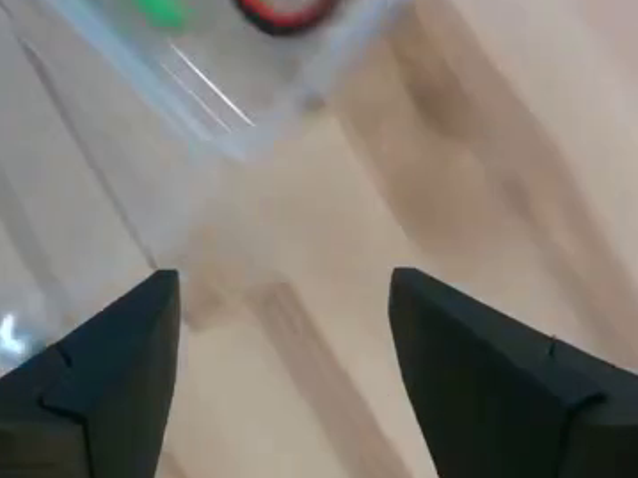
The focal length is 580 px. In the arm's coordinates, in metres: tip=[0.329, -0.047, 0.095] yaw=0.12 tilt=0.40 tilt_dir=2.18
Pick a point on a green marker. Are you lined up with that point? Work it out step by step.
Green marker: at (164, 11)
Where the gripper would land: (325, 251)
Error right in the picture ≈ -0.061 m
Error up in the picture ≈ 0.089 m
Picture right, in the arm's axes = (cos(yaw), sin(yaw)) = (cos(0.12), sin(0.12)) = (0.993, 0.120)
Picture up, in the arm's axes = (-sin(yaw), cos(yaw)) = (-0.120, 0.993)
Move = error right · picture right + error up · picture up = -0.061 · (0.993, 0.120) + 0.089 · (-0.120, 0.993) = (-0.071, 0.081) m
Goal = tip + move = (0.329, -0.047) + (-0.071, 0.081) = (0.258, 0.034) m
Distance to move = √((-0.071)² + 0.081²) = 0.108 m
Lined up (within 0.02 m)? 0.108 ≥ 0.02, so no
